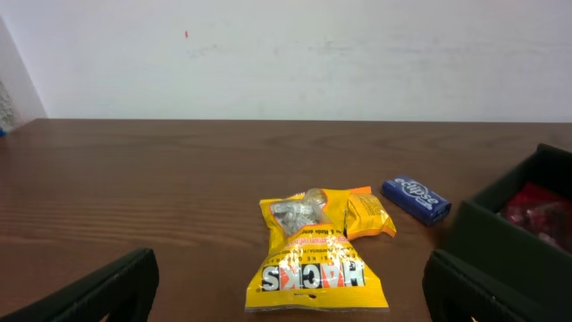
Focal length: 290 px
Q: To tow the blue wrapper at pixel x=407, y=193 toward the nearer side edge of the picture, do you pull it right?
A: Yes
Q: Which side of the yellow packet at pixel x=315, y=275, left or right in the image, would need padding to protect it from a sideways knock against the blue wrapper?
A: Right
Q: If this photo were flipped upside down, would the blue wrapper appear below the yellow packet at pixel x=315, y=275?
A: Yes
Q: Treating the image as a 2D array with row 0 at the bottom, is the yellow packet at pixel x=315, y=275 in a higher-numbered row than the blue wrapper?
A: No
